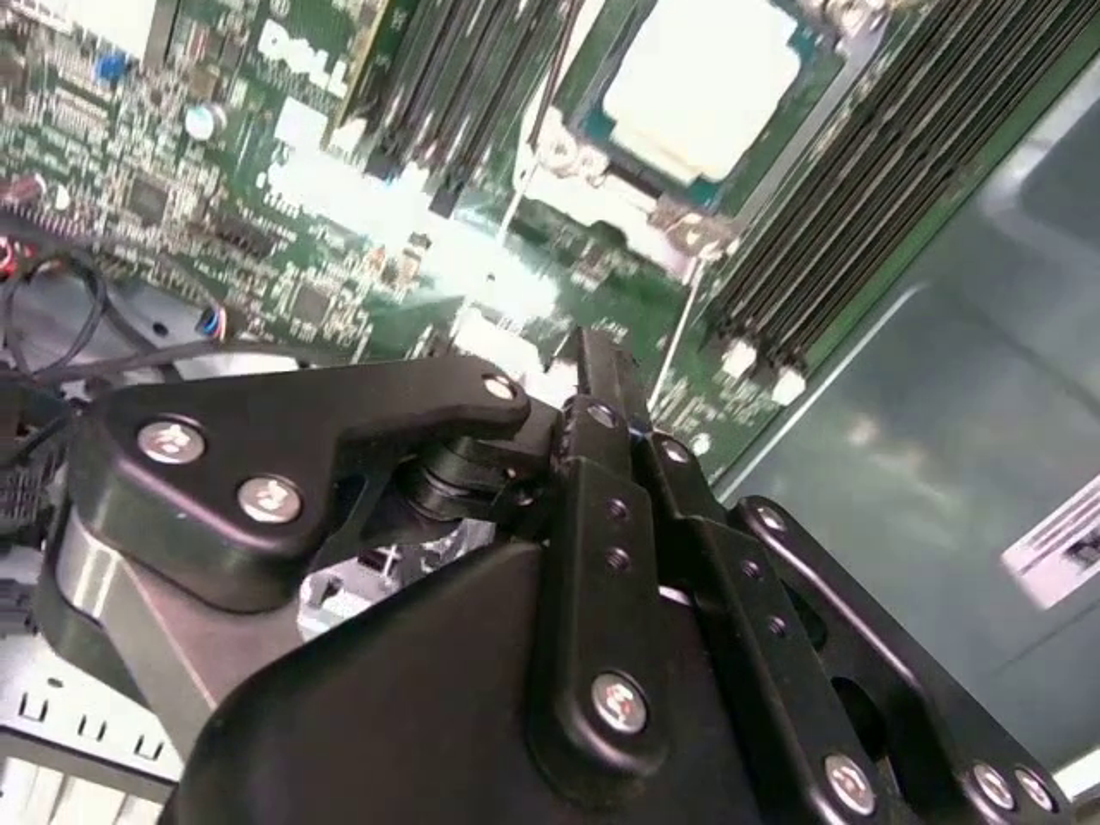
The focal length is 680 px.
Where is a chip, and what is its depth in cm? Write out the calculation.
Location: (146, 198)
Endpoints: (140, 221), (154, 182)
Size in the image = sqrt((154 - 140)**2 + (221 - 182)**2) = 41 px
Actual size ~ 1.4 cm
Distance = focal length * actual size / size in the image = 680 * 1.4 / 41 = 23.2 cm
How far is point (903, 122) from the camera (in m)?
0.198
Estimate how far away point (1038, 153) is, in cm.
19.8
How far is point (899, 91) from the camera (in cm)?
19.4
